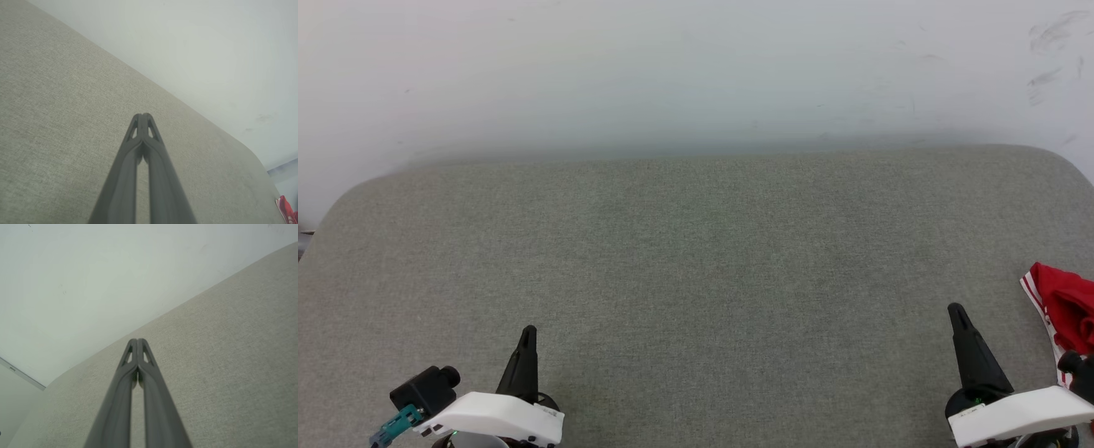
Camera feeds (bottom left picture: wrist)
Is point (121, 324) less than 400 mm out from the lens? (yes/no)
no
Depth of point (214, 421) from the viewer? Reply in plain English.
The depth at point (214, 421) is 187 mm.
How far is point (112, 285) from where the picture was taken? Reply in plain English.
From where the picture was taken, point (112, 285) is about 602 mm away.
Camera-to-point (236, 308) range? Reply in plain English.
In this image, the depth of point (236, 308) is roughly 300 mm.
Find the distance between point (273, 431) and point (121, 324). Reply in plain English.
The Euclidean distance from point (273, 431) to point (121, 324) measures 621 mm.
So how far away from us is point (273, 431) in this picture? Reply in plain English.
In camera coordinates, point (273, 431) has a depth of 154 mm.
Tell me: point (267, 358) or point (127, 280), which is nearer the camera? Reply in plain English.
Comparing how far point (267, 358) and point (127, 280) are from the camera, the nearer is point (267, 358).
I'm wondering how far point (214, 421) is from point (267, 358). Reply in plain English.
Point (214, 421) lies at a distance from point (267, 358) of about 105 mm.
